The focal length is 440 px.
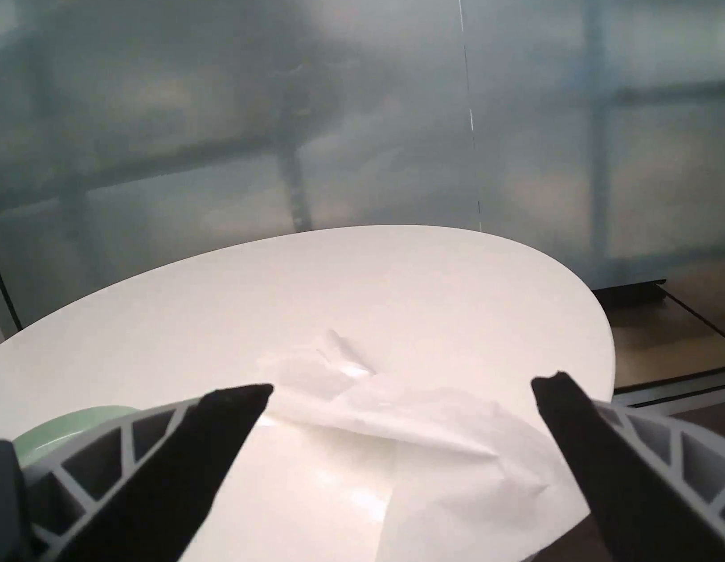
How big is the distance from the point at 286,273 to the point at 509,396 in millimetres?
516

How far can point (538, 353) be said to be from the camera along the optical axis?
426 millimetres

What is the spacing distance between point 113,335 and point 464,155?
809 mm

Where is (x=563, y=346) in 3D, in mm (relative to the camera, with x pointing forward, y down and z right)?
(429, 69, 208)

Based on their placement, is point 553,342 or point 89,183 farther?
point 89,183

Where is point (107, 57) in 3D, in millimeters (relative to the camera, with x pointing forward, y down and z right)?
(994, -543, -628)

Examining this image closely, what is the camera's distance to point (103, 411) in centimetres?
40.4

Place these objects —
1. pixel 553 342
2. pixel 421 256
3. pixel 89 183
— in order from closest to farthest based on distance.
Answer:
pixel 553 342 < pixel 421 256 < pixel 89 183

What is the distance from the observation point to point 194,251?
3.869 ft

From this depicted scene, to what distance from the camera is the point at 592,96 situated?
3.075 feet

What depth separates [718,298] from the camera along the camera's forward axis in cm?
157.0

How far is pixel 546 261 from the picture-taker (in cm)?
65.2

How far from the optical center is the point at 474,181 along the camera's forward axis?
3.361 ft

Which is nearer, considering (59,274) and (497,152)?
(497,152)

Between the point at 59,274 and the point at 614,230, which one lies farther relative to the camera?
the point at 59,274

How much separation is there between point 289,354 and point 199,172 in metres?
0.759

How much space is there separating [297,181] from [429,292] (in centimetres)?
59.1

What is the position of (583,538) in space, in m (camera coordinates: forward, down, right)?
(0.975, 0.651, 0.550)

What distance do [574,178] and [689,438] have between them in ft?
3.560

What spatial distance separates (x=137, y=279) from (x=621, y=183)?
116.0cm

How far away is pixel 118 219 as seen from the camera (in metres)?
1.153

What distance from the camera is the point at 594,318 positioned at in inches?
18.42

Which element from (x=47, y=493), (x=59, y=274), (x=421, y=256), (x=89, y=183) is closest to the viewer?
(x=47, y=493)
